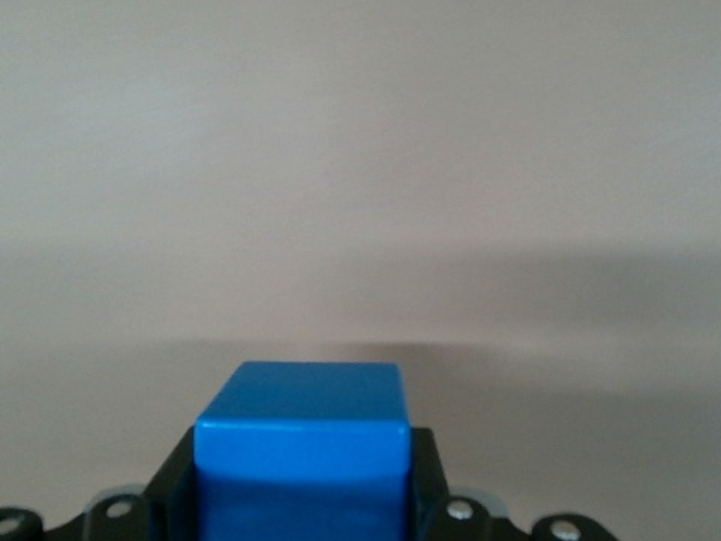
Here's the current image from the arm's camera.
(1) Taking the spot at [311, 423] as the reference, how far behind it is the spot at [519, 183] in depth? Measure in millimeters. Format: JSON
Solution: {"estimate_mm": 109}
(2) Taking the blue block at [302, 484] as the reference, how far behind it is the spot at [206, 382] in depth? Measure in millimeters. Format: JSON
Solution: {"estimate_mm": 131}
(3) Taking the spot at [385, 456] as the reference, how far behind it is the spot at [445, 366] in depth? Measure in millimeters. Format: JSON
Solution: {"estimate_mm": 121}
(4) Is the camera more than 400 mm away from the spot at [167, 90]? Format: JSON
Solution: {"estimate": false}
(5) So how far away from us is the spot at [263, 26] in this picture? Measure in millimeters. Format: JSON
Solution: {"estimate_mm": 239}
